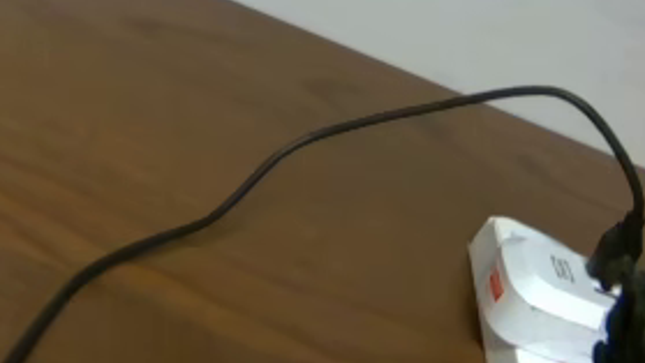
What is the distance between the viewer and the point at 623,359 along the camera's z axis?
102mm

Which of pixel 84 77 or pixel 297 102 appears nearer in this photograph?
pixel 84 77

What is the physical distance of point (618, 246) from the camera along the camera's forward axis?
0.367 metres

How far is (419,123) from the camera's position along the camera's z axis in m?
0.555

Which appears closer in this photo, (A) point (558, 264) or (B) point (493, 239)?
(A) point (558, 264)

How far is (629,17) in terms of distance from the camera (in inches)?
23.58

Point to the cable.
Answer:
(167, 236)

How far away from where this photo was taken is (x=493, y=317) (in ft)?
1.233

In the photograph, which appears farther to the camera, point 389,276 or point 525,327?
point 389,276

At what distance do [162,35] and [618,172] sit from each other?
361mm

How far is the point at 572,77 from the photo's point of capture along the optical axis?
63.0 centimetres

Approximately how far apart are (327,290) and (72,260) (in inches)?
4.87

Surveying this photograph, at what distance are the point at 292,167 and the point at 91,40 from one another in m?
0.160

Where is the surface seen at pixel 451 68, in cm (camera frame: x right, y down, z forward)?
(10.4, -9.5, 63.5)

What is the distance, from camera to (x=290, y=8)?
2.022 feet

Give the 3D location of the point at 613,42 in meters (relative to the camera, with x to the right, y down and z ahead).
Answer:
(0.223, -0.110, 0.611)

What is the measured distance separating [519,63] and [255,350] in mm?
389

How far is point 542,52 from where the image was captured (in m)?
0.621
